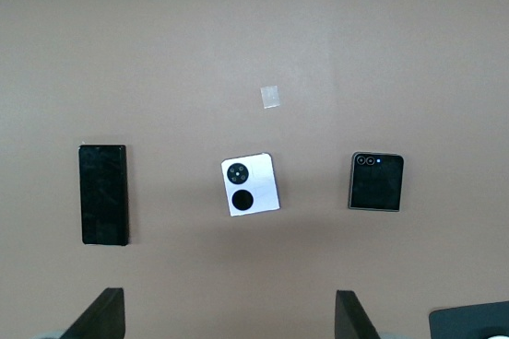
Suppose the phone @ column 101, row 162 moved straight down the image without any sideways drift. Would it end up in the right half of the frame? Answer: no
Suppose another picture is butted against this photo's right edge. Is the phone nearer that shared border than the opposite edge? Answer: no
